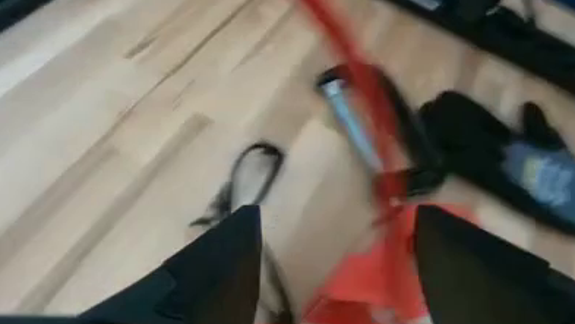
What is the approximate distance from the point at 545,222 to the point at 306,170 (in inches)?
8.52

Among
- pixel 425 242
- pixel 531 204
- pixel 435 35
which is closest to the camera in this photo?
pixel 425 242

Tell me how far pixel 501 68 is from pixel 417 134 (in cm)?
18.4

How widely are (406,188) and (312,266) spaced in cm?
10.4

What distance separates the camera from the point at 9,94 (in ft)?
1.23

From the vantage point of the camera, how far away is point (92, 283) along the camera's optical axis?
0.31m

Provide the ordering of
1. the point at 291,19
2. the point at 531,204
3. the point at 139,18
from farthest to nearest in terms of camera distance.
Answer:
the point at 291,19
the point at 139,18
the point at 531,204

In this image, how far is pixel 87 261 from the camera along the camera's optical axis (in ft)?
1.04

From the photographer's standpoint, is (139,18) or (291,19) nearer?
(139,18)

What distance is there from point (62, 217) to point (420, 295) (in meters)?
0.25

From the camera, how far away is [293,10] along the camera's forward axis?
0.52m

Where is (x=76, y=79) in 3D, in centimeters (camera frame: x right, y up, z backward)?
(-17.9, 7.0, -39.8)

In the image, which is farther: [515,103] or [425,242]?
[515,103]

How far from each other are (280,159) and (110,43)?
0.19 m

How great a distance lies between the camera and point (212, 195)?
36.7cm

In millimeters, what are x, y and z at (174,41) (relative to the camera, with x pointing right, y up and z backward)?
(-108, 115, -449)

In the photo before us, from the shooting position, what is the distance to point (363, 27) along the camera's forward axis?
528mm

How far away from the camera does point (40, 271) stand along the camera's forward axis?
307mm

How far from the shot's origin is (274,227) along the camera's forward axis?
1.192ft

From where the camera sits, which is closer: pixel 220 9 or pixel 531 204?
pixel 531 204

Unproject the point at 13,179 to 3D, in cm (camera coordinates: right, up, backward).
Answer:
(-19.6, -1.2, -33.6)

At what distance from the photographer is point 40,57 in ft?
1.32

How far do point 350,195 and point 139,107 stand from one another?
0.19 meters
